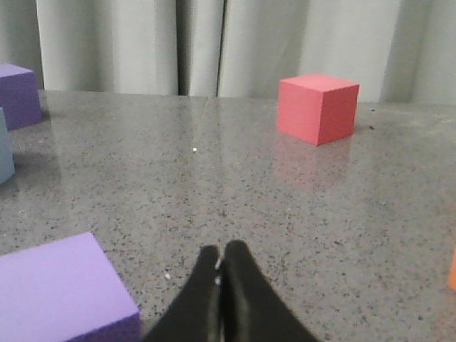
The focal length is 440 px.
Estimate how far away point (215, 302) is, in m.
0.09
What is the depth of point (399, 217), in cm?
33.8
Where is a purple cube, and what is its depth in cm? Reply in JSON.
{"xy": [12, 82], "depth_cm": 48.2}
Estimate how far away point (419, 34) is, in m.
0.61
